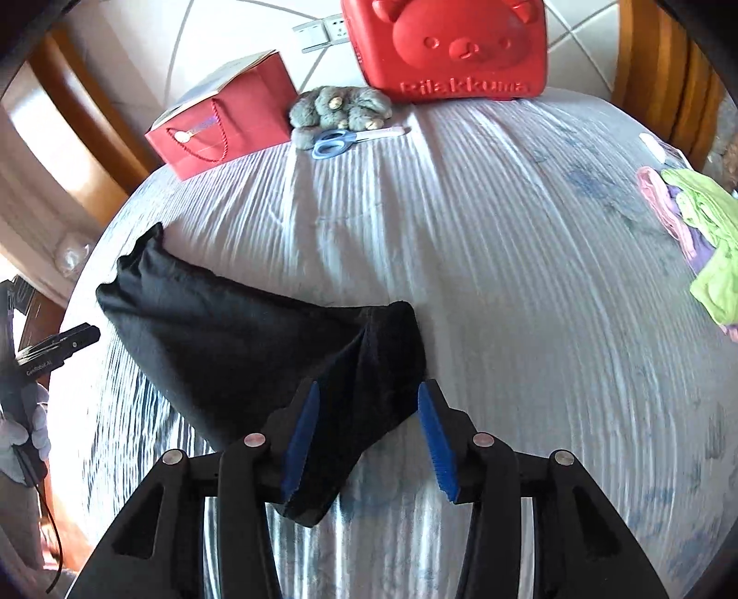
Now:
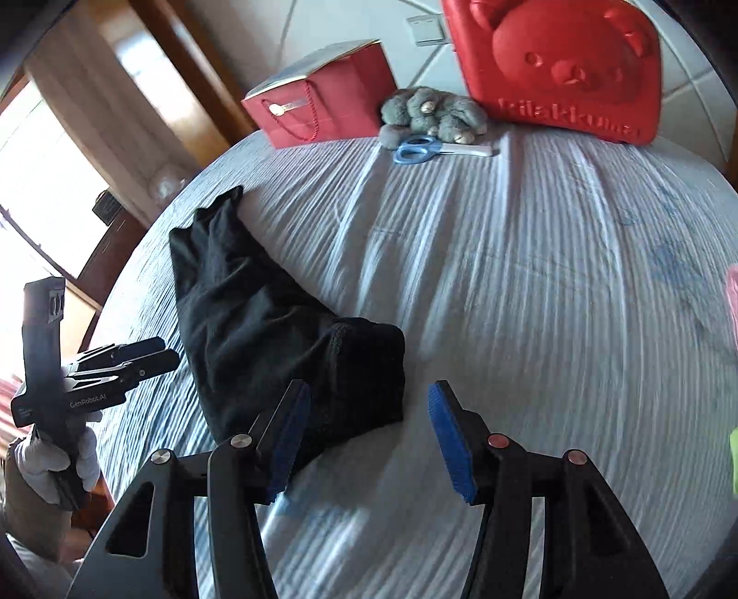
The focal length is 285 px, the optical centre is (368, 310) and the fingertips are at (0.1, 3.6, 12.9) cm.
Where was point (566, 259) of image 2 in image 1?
[502, 199]
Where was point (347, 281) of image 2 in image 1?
[314, 272]
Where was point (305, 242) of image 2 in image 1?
[251, 251]
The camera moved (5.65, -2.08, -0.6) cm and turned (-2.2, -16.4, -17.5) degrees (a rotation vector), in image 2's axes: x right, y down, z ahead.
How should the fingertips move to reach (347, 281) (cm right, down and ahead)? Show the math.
Match in image 1: (314, 272)
Lens distortion: small
Corrected for the turn = (314, 272) rotated by (2.2, 16.4, 17.5) degrees = (411, 259)
Parallax in x = 411 - 347 = 64 px
Pixels from centre = 411 - 368 = 43 px
Depth = (focal length · move right - pixels from centre · move ahead) / parallax = (285 · 5.65 - 43 · (-0.6)) / 64 = (1610.25 - (-25.8)) / 64 = 1636.05 / 64 = 25.6 cm
Right of the camera = (x - centre x) · depth / focal length = (347 - 368) · 25.6 / 285 = -1.9 cm
Down from the camera = (y - centre y) · depth / focal length = (281 - 310) · 25.6 / 285 = -2.6 cm
From the fingertips = (right, down, depth) - fingertips = (-1.9, -2.6, 25.6) - (0.1, 3.6, 12.9) = (-2.0, -6.2, 12.7) cm
If I closed now, would that point be between the fingertips? no
